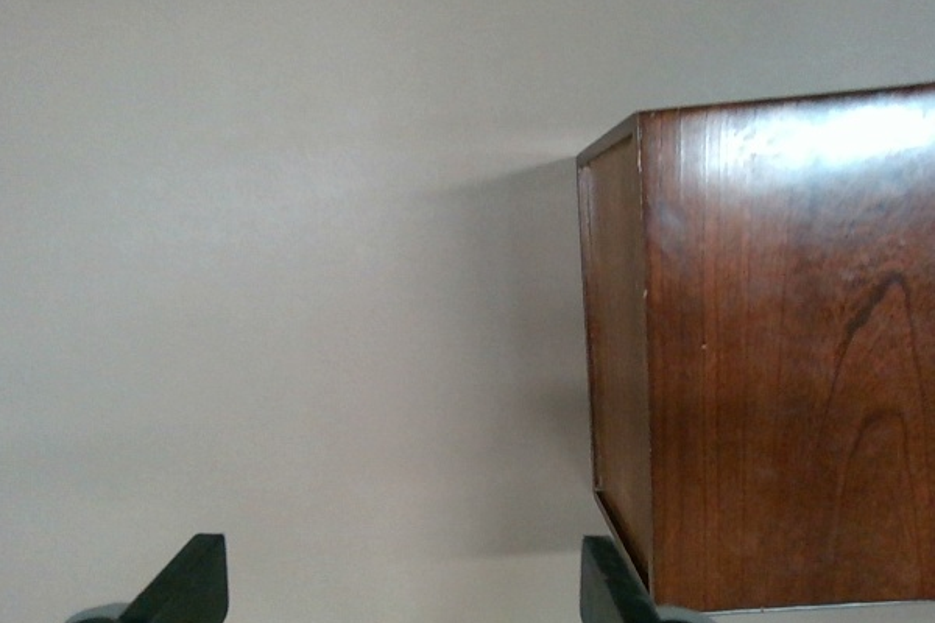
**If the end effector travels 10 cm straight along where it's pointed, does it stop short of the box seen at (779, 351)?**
Yes

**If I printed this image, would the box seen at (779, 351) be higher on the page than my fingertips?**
Yes.

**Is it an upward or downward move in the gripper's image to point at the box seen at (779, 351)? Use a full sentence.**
In the camera picture, the vertical way to aim at the box seen at (779, 351) is up.

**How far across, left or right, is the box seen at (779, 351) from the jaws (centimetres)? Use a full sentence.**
The side-to-side move that centers the gripper on the box seen at (779, 351) is 23.2 cm to the right.

